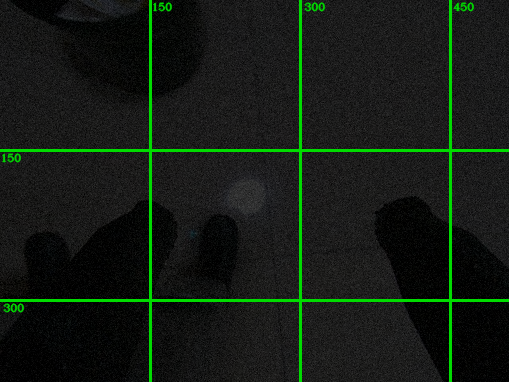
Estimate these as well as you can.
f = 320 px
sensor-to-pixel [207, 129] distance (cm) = 61.9
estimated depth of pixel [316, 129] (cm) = 62.8
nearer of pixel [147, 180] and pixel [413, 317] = pixel [413, 317]
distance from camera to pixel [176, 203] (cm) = 60.7
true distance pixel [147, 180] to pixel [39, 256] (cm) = 21.9
